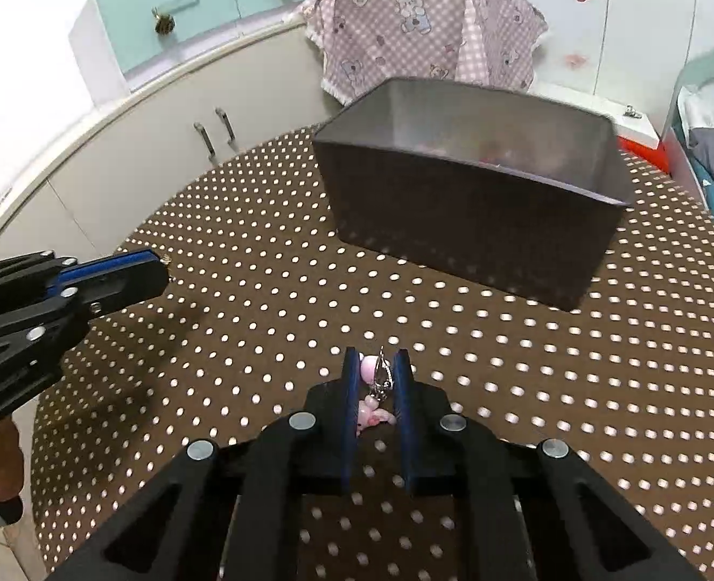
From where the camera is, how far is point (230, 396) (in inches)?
5.64

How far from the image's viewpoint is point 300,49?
752mm

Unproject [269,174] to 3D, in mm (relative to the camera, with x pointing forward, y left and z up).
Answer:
(255, 73, 94)

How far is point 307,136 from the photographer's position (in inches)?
11.24

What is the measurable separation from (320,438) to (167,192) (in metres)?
0.73

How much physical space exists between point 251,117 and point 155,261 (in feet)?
2.52

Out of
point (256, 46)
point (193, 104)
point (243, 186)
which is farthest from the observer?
point (256, 46)

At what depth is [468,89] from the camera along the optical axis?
0.535ft

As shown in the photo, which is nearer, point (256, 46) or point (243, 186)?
point (243, 186)

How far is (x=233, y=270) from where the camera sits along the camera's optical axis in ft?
0.63

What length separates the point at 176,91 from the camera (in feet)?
1.78

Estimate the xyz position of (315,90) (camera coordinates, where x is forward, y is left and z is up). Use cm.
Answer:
(87.0, 13.3, 60.0)

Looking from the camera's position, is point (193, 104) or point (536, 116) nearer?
point (536, 116)

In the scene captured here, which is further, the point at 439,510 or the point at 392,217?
the point at 392,217

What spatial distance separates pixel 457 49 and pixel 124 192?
2.706ft

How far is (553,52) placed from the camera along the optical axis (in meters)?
0.95

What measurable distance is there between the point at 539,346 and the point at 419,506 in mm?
86

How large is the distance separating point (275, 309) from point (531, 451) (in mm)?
137

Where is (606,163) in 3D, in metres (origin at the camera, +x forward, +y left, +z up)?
(0.128, -0.130, 0.065)

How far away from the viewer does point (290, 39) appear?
27.87 inches

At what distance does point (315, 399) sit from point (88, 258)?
689 millimetres

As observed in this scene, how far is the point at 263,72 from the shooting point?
699mm

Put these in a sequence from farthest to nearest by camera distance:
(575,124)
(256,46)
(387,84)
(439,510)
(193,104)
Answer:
(256,46) > (193,104) > (387,84) > (575,124) > (439,510)
